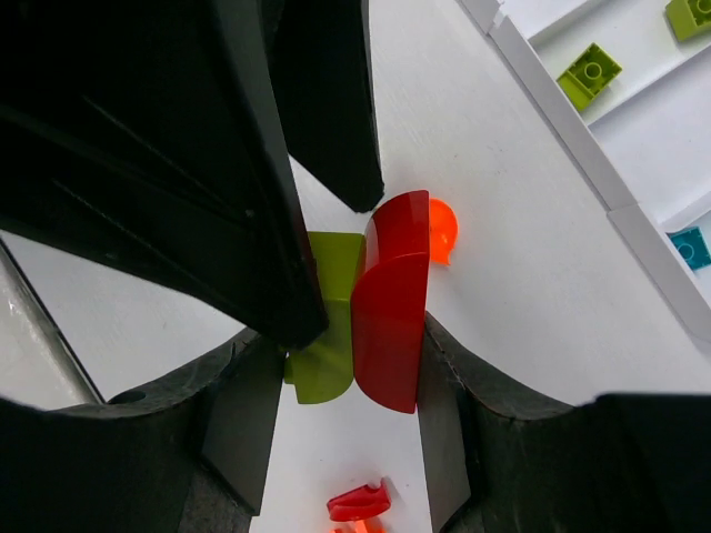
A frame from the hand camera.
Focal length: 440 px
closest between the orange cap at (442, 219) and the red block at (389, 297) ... red block
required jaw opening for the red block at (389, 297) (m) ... 0.019
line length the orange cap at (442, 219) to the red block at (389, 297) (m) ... 0.241
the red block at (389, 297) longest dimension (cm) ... 6.7
